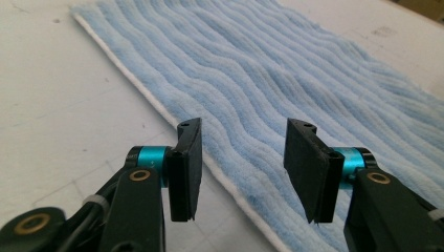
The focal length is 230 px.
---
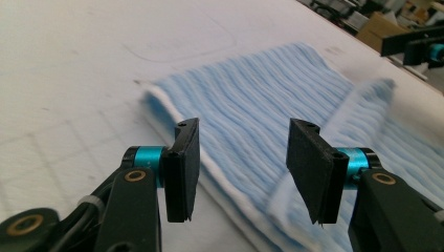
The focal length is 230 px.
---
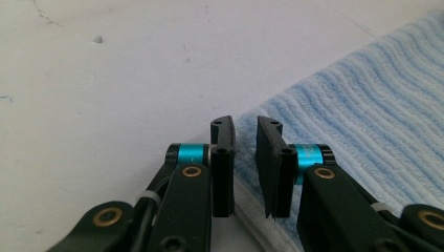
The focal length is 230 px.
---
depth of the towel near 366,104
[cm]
13.7
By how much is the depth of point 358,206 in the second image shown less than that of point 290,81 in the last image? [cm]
8.0
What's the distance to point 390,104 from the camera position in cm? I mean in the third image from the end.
22.5
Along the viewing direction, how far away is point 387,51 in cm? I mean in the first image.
30.2
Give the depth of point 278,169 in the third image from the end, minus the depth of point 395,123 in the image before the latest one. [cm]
-13.2
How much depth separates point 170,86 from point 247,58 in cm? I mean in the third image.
2.1
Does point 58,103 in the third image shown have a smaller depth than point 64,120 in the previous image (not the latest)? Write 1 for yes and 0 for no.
1
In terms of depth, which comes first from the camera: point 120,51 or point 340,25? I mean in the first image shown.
point 120,51
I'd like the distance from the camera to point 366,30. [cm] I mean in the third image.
19.4
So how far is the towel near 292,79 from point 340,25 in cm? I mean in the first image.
18.1
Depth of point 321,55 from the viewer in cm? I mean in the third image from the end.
26.6
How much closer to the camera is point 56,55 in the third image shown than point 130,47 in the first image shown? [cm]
7.8
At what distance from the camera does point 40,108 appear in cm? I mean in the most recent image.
11.6
